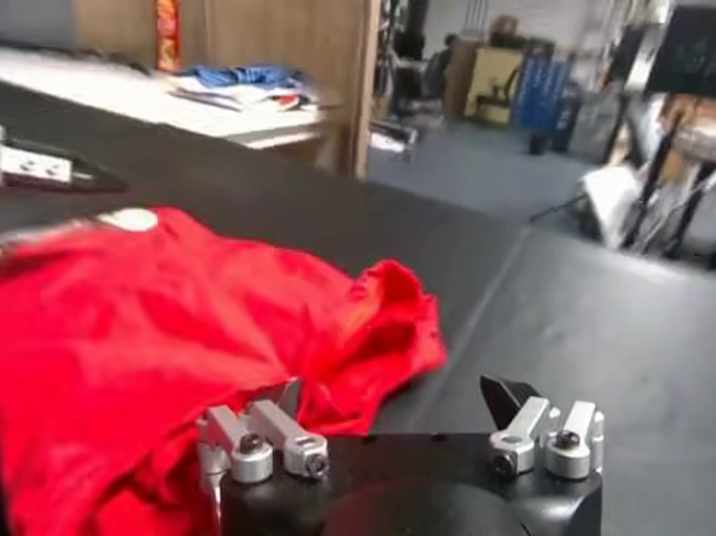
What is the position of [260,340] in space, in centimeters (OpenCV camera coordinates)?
(-4.8, 3.6, 24.0)

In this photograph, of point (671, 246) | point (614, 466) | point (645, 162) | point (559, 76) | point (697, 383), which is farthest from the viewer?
point (559, 76)

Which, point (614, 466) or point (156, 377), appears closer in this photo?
point (156, 377)

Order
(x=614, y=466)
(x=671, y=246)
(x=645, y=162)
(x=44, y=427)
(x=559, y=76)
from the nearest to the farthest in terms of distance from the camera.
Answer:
(x=44, y=427)
(x=614, y=466)
(x=671, y=246)
(x=645, y=162)
(x=559, y=76)

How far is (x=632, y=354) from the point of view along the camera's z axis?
1.061ft

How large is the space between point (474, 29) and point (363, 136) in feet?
21.485

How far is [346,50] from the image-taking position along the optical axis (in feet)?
4.679

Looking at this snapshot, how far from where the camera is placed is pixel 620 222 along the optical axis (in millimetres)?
2884

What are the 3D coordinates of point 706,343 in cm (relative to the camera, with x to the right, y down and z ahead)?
(26.3, 5.7, 35.2)

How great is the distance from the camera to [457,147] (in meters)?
5.206

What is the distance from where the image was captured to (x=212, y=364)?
215mm

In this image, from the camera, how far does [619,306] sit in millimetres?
385

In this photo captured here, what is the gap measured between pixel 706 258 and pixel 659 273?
10.051 ft

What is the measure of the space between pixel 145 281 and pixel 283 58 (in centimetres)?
138.4

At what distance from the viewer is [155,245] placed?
30.1 centimetres

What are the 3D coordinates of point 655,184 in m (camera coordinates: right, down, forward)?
(1.230, -0.346, 1.945)

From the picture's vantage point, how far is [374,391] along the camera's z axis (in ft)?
0.741

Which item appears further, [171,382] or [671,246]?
[671,246]

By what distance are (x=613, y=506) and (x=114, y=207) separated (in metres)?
0.432

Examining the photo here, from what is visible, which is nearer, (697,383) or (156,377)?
(156,377)

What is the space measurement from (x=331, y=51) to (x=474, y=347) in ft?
4.377

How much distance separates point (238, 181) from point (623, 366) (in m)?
0.426

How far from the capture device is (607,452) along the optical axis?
0.783ft
